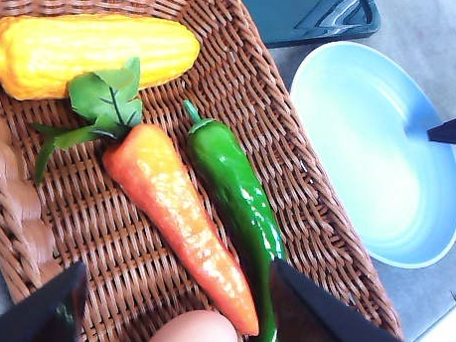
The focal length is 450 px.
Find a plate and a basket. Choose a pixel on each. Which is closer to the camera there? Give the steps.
Plate: pixel (367, 115), depth ≈ 43.0 cm
Basket: pixel (76, 218), depth ≈ 25.7 cm
Depths: 25.7 < 43.0
Closer to the camera: basket
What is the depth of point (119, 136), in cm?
26.2
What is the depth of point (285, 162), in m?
0.295
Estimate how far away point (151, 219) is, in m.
0.262
